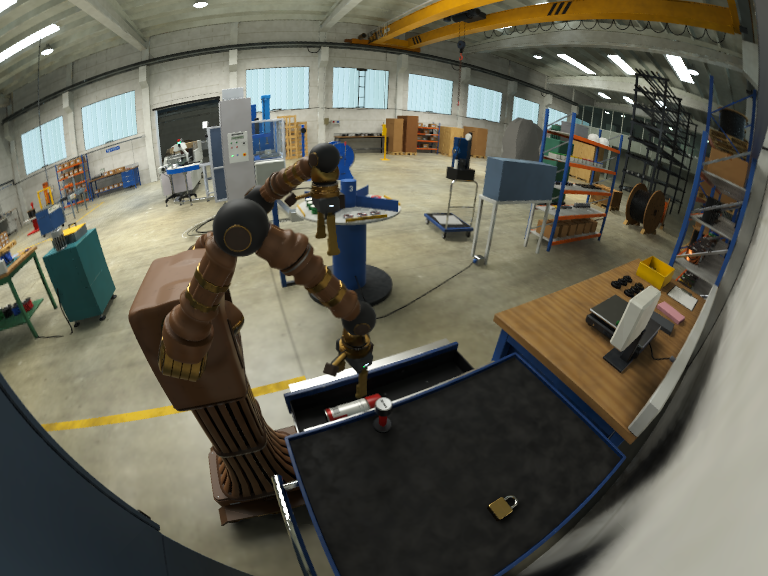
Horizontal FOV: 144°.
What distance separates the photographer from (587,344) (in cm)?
103.1

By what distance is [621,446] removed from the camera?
1.395 m

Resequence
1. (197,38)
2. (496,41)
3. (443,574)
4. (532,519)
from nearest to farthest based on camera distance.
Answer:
(443,574), (532,519), (197,38), (496,41)

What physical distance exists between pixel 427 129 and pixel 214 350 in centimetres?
1602.9

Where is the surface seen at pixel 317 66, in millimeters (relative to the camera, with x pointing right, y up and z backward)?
(-2834, 9440, -10483)

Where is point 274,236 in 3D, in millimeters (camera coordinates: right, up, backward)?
(-172, 81, -456)

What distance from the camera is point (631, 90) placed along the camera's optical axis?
10438 millimetres

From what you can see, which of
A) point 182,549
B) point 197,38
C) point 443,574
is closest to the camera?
point 443,574

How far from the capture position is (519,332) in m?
1.102

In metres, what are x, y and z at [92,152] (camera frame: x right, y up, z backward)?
(-12.113, 5.631, -7.682)

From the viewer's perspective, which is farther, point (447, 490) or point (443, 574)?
point (447, 490)

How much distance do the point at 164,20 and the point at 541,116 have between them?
2152.4 cm

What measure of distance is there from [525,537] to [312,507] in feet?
1.350

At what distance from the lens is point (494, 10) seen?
7.791 m

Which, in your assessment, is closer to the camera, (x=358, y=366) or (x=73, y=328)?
(x=358, y=366)

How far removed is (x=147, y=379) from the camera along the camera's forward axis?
175.9cm

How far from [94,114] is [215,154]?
32.046 ft

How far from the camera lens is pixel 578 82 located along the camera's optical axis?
1329.0 cm

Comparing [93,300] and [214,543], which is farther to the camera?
[93,300]

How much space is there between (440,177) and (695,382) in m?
8.344

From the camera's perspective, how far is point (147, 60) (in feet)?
22.519

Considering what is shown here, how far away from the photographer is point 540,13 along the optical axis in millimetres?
5094

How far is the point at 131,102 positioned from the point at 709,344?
16.167 m
